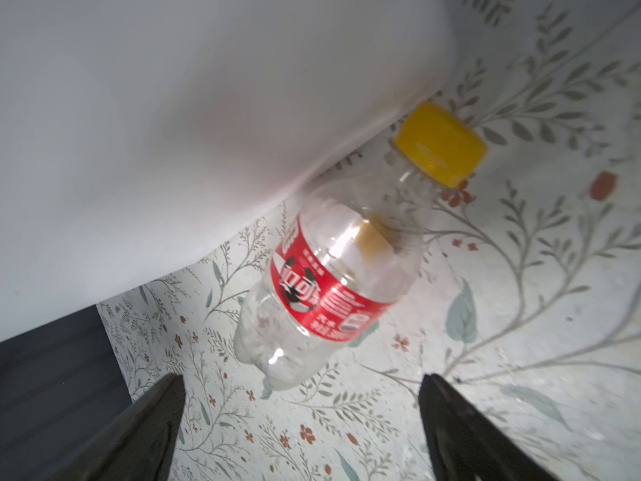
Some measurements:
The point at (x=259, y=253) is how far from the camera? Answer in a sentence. Its depth is about 21.6 cm.
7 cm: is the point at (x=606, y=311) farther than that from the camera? yes
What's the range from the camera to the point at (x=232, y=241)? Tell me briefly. Approximately 23.1 cm.
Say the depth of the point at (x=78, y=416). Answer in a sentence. The depth is 48.5 cm.
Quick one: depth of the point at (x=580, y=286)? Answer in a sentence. Its depth is about 11.7 cm.
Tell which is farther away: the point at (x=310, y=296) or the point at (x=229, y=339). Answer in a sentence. My answer is the point at (x=229, y=339).
